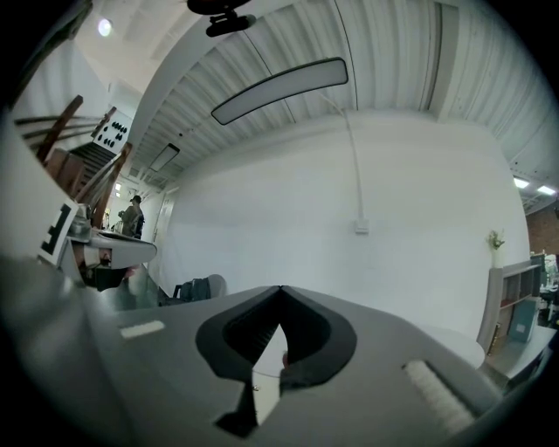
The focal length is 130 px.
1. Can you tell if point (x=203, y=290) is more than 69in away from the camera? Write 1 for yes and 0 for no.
0
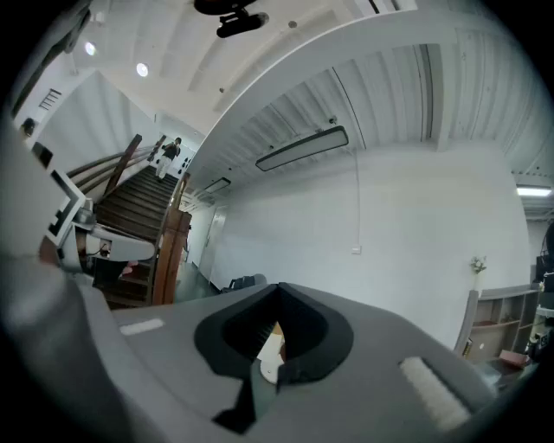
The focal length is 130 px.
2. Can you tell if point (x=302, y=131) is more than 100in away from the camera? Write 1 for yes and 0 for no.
0
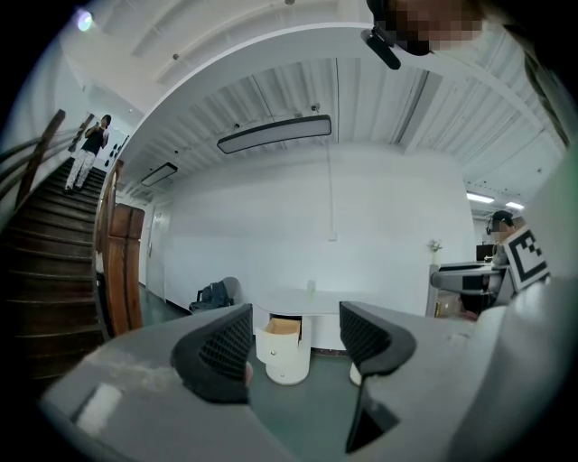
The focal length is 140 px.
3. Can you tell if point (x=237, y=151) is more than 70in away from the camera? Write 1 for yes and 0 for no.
0
